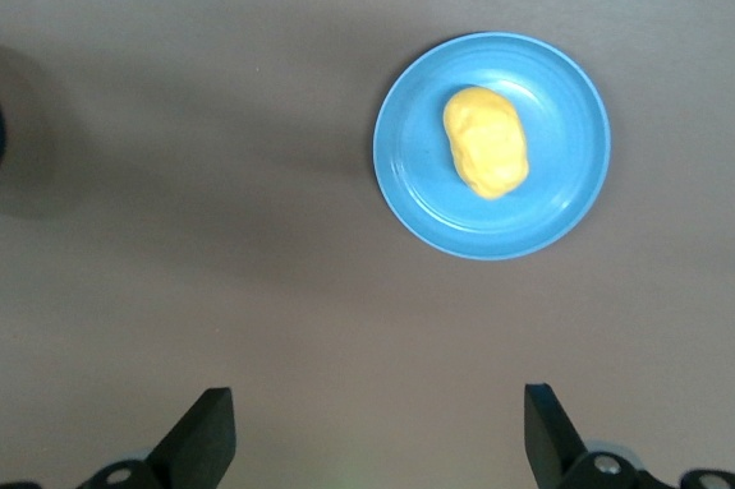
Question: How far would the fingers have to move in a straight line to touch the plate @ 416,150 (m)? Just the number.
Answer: 0.298

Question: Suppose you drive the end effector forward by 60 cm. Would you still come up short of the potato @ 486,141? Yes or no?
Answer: No

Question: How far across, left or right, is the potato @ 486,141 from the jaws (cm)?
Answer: 7.1 to the right

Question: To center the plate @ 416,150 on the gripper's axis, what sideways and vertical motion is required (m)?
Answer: 0.017 to the right, 0.084 up

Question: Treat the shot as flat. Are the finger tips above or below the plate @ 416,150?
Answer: Below

